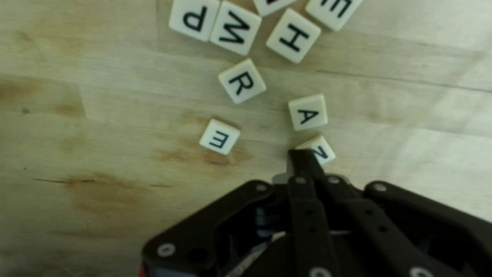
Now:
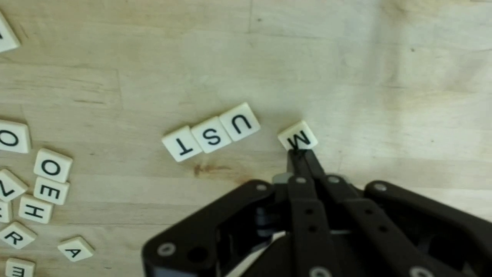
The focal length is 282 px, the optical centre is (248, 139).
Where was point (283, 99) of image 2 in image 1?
out of view
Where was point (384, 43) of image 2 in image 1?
out of view
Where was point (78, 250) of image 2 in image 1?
[313, 113]
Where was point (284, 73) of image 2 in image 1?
out of view
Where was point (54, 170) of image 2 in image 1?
out of view
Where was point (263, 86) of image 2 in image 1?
out of view
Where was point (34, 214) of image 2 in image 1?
[290, 43]
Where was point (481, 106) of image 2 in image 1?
out of view
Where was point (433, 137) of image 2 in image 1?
out of view
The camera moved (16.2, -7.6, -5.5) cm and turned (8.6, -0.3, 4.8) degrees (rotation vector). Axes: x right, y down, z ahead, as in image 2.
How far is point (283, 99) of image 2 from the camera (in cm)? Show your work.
Match in image 1: out of view, so can't triangulate
Estimated depth ≈ 16.2 cm
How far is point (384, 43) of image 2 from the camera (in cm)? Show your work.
Match in image 1: out of view, so can't triangulate
Estimated depth ≈ 14.9 cm
